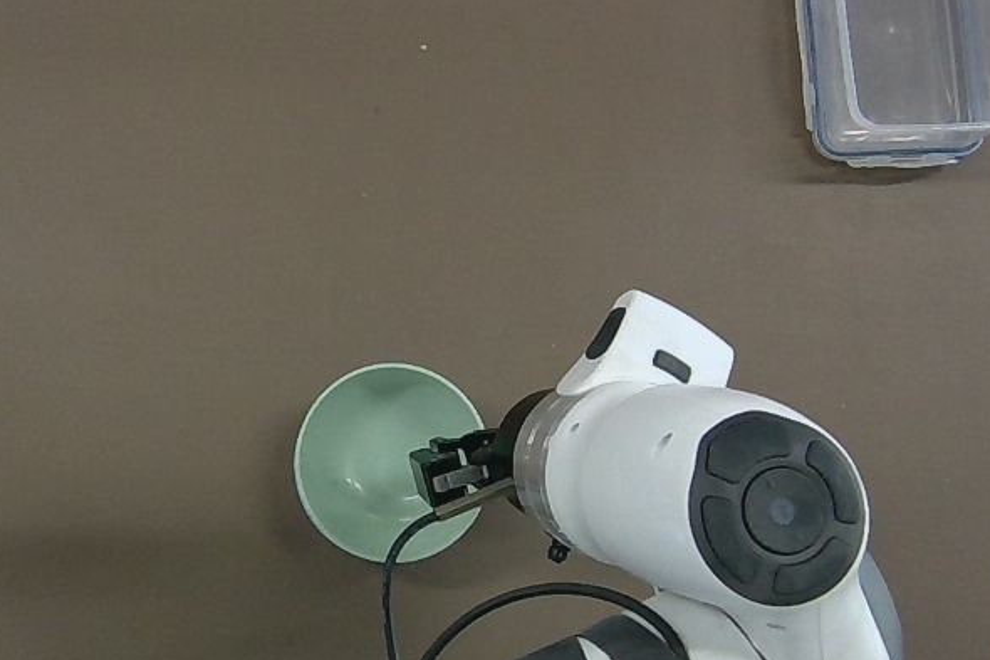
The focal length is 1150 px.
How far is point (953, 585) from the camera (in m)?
0.840
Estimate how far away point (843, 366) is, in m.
0.853
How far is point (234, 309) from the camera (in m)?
0.865
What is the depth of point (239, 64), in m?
0.886
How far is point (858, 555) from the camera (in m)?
0.424
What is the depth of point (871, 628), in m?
0.459
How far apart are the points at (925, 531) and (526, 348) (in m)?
0.320
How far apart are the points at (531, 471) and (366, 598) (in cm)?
31.9
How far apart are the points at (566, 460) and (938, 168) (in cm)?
53.1
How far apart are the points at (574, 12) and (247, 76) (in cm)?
25.7
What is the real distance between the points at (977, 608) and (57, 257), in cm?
72.8
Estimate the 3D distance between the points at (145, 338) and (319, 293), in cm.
13.5
